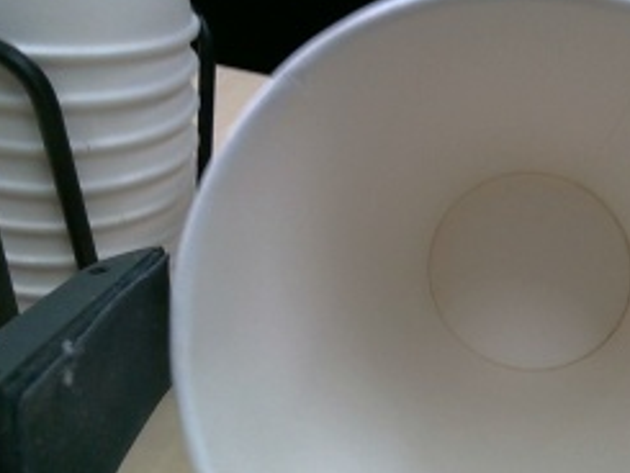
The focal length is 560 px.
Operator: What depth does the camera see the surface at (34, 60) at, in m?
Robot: The depth is 0.158 m.
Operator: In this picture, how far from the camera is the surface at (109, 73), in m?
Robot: 0.169 m, roughly.
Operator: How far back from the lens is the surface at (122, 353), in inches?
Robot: Somewhere near 2.9 in.
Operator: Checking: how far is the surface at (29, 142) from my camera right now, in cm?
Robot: Approximately 17.1 cm.
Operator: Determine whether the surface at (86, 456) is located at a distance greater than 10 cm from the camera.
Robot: No.
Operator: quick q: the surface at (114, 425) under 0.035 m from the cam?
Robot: No.
